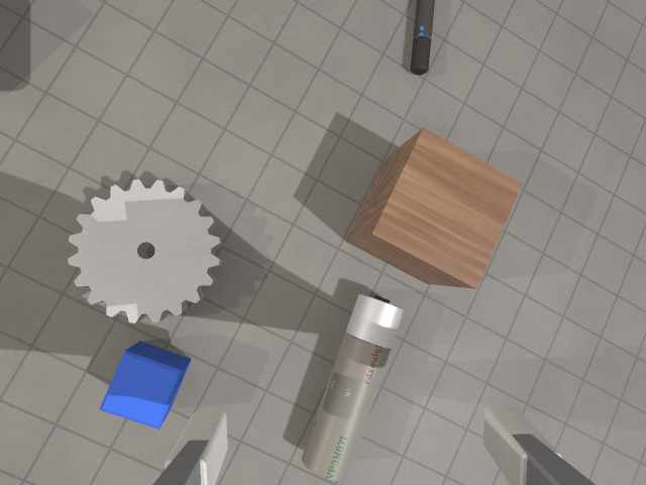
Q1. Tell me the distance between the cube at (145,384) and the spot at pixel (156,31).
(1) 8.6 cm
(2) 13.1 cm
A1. 2

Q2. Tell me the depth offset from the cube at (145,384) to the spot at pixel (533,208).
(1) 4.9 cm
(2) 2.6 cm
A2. 1

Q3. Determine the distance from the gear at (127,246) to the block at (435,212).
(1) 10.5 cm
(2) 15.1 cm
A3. 1

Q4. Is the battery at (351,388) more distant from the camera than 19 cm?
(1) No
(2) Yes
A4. 1

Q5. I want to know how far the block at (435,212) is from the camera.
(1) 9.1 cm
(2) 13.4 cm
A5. 2

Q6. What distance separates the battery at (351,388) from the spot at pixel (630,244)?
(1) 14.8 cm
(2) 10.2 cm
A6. 1

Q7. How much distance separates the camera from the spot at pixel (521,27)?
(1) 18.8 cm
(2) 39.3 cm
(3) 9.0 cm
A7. 1

